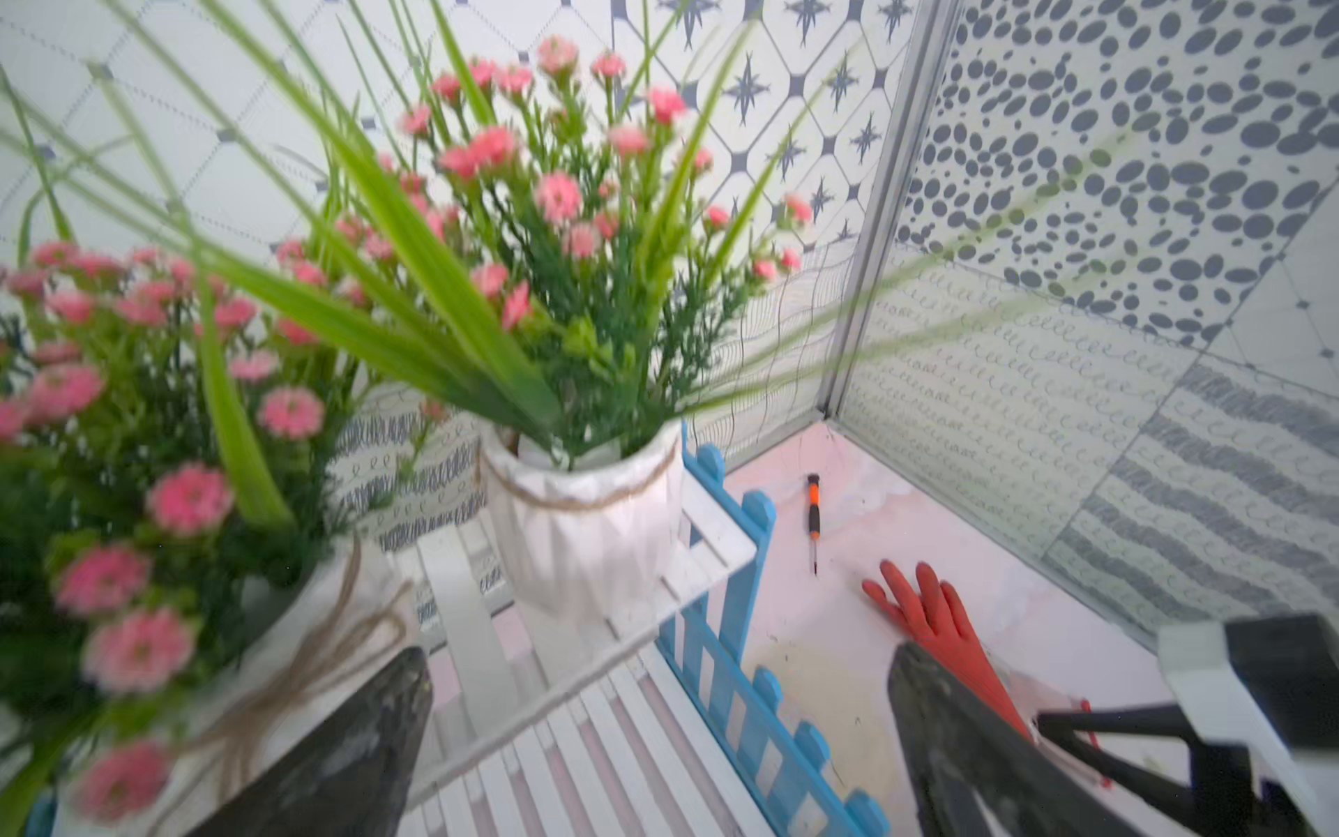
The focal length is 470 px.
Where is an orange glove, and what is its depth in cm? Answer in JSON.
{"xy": [932, 620], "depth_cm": 46.9}
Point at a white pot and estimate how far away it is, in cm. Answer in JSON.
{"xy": [588, 527], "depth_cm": 17.5}
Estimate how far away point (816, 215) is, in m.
0.55
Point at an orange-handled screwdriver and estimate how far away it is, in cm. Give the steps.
Location: (811, 475)
Opposite edges: (813, 473), (815, 576)
Size in pixels = √((815 − 813)² + (576 − 473)²) = 103 px
Real size ≈ 13.5 cm
Depth = focal length × real size / size in pixels = 470 × 13.5 / 103 = 61.6 cm
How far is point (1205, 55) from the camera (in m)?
0.36
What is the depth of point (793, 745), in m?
0.29
